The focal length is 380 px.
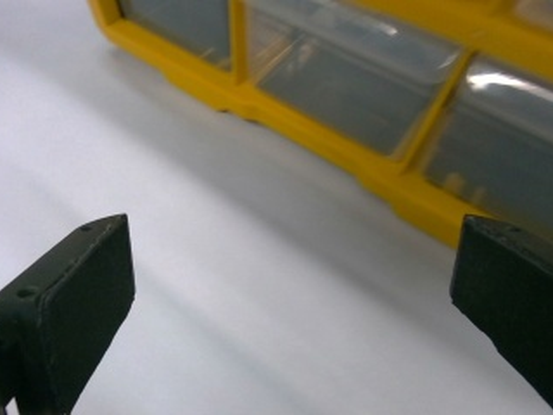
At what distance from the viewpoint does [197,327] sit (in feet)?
0.626

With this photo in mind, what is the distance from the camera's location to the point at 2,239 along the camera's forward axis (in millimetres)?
210

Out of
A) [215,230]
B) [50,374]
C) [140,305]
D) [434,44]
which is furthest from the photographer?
[215,230]

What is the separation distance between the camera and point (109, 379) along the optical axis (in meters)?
0.175

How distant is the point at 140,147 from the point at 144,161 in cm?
1.3

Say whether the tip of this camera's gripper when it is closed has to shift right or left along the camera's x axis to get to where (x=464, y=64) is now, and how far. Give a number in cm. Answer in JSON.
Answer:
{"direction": "right", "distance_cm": 6.9}

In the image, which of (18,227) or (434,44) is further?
(18,227)

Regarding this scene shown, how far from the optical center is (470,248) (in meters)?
0.091

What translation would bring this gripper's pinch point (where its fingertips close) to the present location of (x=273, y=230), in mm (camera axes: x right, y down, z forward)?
(-5, 5, 109)

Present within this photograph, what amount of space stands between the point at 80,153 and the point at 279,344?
0.180m

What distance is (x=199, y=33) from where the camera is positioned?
0.243m

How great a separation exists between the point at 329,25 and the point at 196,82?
0.391 ft

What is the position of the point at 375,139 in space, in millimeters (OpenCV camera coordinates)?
(56, -39, 215)

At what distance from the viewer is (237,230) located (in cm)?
22.1

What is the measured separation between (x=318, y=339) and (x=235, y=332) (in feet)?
0.139

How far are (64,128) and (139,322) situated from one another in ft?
0.503

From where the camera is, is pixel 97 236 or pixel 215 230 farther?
pixel 215 230

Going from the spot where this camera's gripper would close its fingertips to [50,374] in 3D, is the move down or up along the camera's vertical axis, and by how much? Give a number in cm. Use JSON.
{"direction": "down", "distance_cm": 2.0}

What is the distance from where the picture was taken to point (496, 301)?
84mm

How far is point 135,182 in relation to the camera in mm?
235

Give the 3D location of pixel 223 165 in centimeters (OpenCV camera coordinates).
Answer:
(-3.5, -2.8, 24.5)

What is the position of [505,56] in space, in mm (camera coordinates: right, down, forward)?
(82, -55, 139)

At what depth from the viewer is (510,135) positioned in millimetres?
170

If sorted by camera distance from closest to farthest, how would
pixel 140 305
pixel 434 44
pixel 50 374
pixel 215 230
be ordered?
pixel 50 374, pixel 434 44, pixel 140 305, pixel 215 230

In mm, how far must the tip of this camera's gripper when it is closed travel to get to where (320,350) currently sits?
100

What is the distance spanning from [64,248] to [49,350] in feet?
0.072
